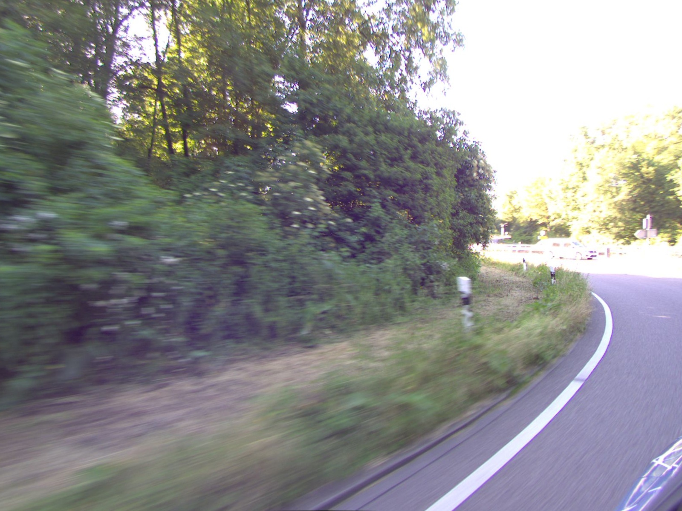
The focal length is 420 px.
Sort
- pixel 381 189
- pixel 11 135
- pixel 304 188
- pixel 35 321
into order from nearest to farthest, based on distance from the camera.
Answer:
pixel 35 321 → pixel 11 135 → pixel 304 188 → pixel 381 189

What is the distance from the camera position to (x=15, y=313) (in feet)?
14.0

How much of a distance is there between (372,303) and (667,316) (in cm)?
674

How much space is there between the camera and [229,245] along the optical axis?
756 cm

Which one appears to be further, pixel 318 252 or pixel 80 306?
pixel 318 252

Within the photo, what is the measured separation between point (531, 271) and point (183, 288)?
18.9 m

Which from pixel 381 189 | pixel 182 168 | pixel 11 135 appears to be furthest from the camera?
pixel 182 168

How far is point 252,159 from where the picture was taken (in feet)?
41.8

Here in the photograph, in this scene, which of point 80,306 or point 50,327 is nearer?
point 50,327

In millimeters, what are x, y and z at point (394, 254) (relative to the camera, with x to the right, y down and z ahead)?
(1363, -35, 10906)

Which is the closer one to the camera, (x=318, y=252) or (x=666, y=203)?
(x=318, y=252)

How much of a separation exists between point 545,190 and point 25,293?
86.2m

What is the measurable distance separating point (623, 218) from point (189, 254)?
7116 centimetres

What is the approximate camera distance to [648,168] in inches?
2621

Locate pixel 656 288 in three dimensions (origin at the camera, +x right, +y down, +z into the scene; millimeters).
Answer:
(11465, 1130, 15823)

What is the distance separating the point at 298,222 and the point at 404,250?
2827 millimetres

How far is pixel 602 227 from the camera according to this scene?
69733 mm

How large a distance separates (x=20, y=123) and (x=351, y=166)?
8386 mm

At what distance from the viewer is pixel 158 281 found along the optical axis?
19.6 feet

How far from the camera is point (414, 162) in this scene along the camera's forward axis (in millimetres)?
13416

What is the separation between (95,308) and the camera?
16.9 ft

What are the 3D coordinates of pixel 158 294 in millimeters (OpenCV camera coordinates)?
(-2634, 541, 6006)

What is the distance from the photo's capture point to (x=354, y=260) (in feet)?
36.0
